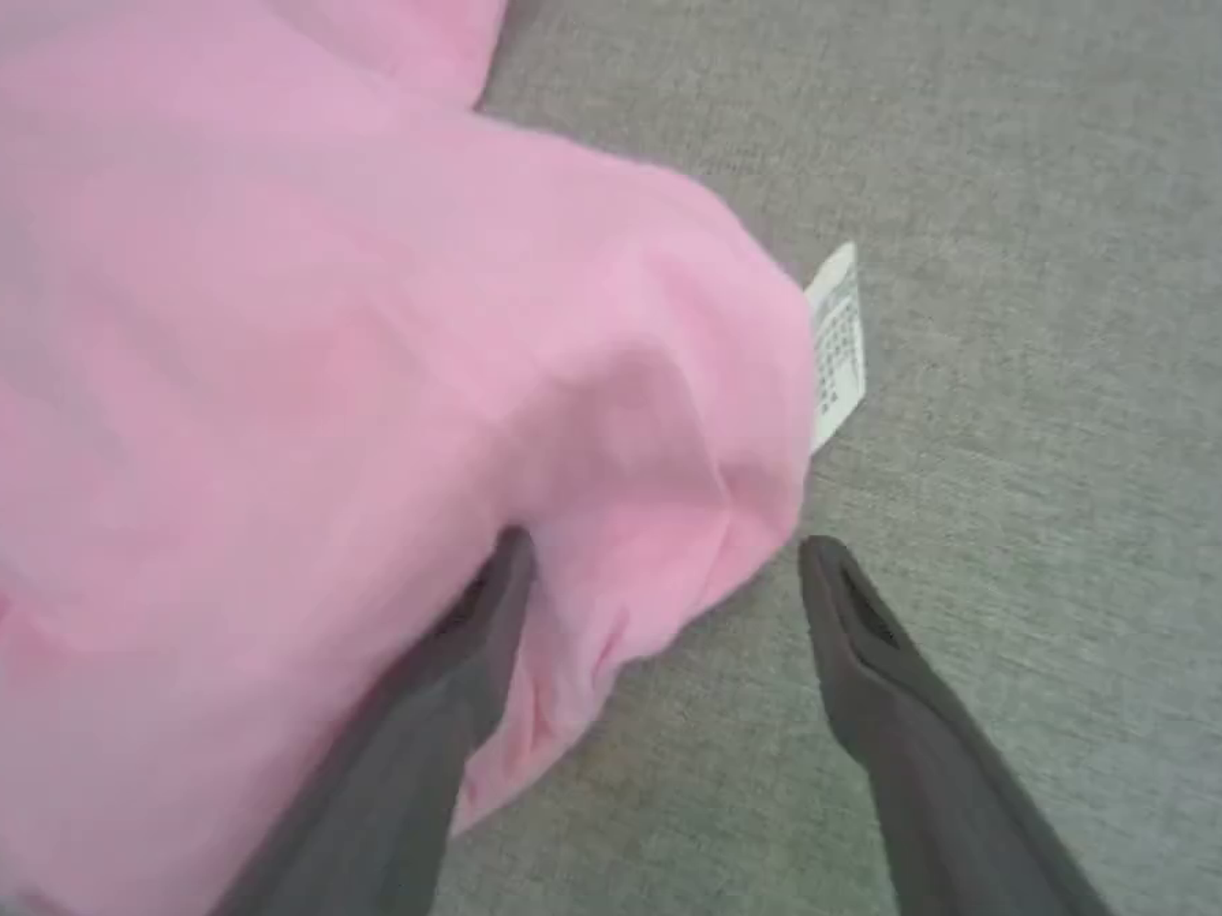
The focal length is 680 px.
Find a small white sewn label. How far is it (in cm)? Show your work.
Pixel: (830, 291)
Opposite edges: (832, 253), (840, 427)
Size in the image = √((840 − 832)² + (427 − 253)²) = 174 px
True size ≈ 3.6 cm
Depth = focal length × true size / size in the image = 680 × 3.6 / 174 = 14.1 cm
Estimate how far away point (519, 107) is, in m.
0.15
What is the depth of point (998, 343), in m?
0.13
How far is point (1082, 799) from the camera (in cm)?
11.2
